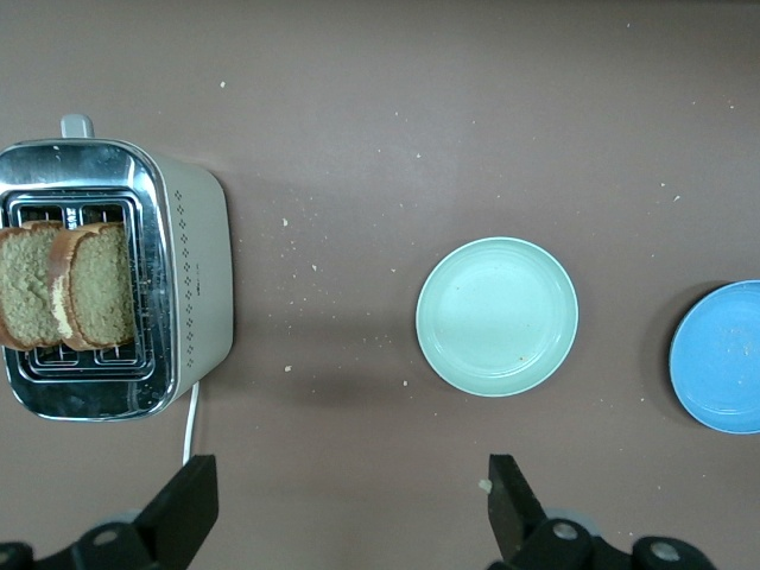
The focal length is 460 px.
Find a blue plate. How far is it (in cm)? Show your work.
Position in the image: (722, 355)
Edge pixels: (714, 290), (714, 429)
Size in pixels = 429 − 290 = 139 px
Real size ≈ 17.9 cm
Depth = focal length × real size ÷ size in pixels = 460 × 17.9 ÷ 139 = 59.2 cm
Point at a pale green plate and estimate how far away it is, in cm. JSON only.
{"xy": [496, 317], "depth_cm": 57.3}
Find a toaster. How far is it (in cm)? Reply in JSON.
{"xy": [195, 285], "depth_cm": 44.4}
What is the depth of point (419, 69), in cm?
53.9
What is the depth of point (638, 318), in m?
0.58
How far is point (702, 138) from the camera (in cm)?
55.1
